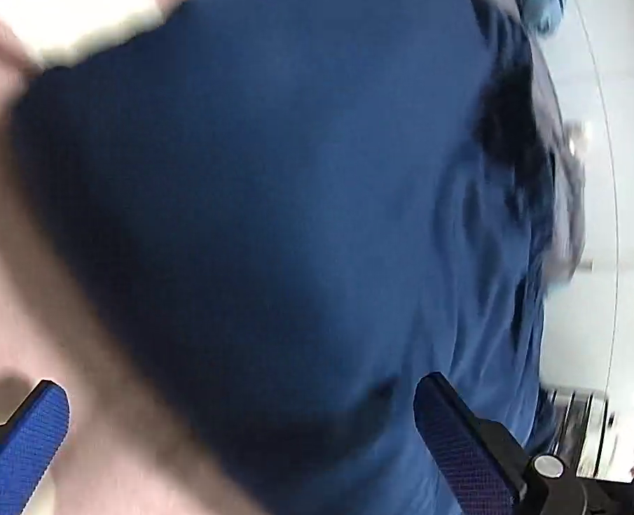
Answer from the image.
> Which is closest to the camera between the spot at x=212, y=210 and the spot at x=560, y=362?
The spot at x=212, y=210
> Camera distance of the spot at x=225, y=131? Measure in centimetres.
~10.5 centimetres
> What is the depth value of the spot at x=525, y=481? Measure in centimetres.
~7.1 centimetres
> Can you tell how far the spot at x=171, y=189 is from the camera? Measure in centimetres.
~10.3 centimetres
